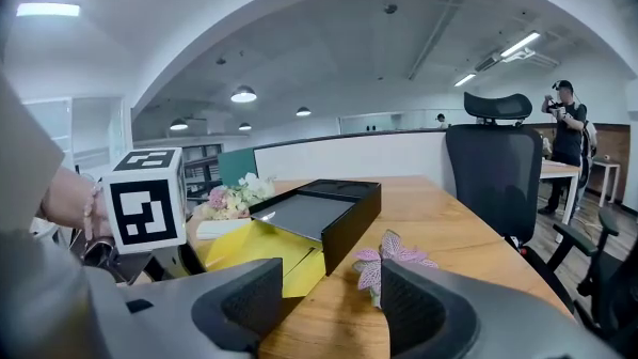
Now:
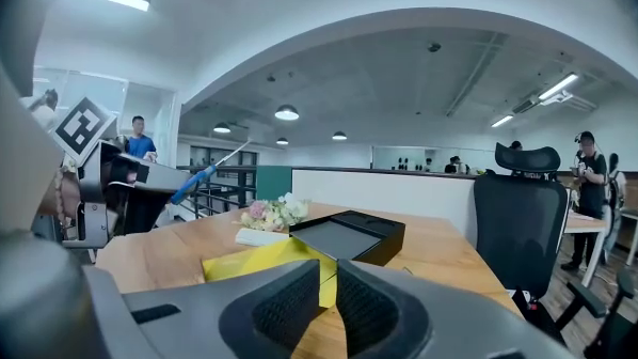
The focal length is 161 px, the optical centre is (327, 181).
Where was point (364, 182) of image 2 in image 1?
[331, 149]
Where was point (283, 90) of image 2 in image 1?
[236, 71]
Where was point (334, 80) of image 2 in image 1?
[289, 54]
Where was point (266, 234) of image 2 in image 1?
[229, 223]
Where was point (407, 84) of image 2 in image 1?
[365, 50]
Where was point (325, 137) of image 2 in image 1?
[289, 115]
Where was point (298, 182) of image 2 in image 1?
[261, 161]
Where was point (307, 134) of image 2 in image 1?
[270, 114]
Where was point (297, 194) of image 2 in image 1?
[261, 175]
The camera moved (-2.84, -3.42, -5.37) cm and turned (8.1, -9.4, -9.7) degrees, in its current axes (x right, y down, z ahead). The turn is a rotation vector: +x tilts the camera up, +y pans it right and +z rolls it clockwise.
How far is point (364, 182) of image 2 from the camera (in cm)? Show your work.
Same point in image 1: (331, 149)
Lens distortion: small
Without the rotation = (331, 149) rotated by (-8.1, 9.4, 9.7) degrees = (361, 175)
Disparity in y = 175 − 182 = -7 px, too small to triangulate
Depth ≈ 86.9 cm
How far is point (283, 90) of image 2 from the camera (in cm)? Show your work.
Same point in image 1: (236, 71)
Lens distortion: too large to triangulate
Depth ≈ 380.6 cm
